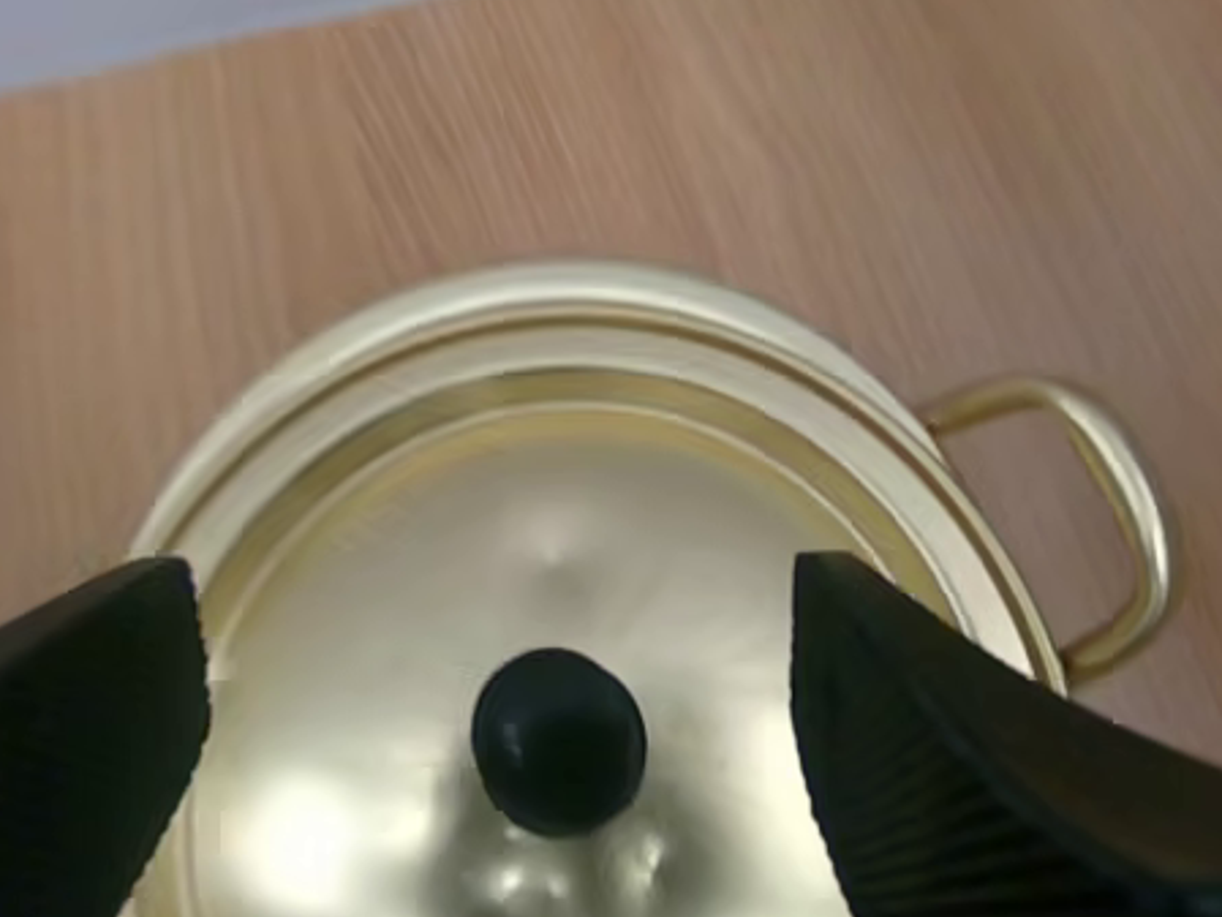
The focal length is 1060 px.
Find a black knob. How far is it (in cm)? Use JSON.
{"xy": [556, 738], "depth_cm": 14.9}
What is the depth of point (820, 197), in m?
0.300
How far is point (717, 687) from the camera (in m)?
0.180
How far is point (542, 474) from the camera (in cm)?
20.2
